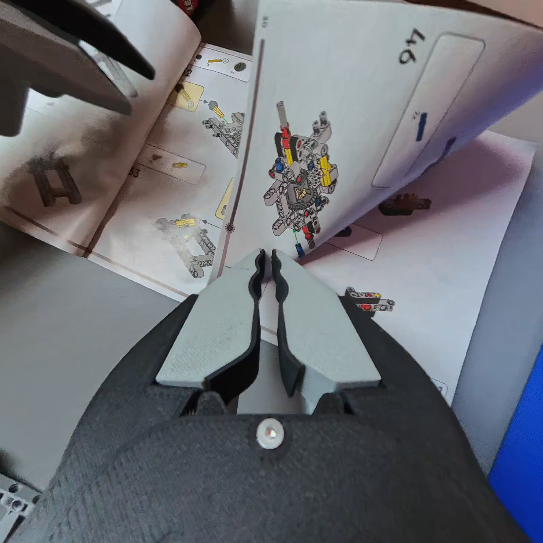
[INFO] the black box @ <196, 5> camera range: 18 cm
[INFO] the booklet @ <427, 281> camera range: 16 cm
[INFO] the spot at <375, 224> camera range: 16 cm
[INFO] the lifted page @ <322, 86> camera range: 11 cm
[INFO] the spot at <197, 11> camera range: 19 cm
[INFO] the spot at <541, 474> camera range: 12 cm
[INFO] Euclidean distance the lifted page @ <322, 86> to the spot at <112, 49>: 12 cm
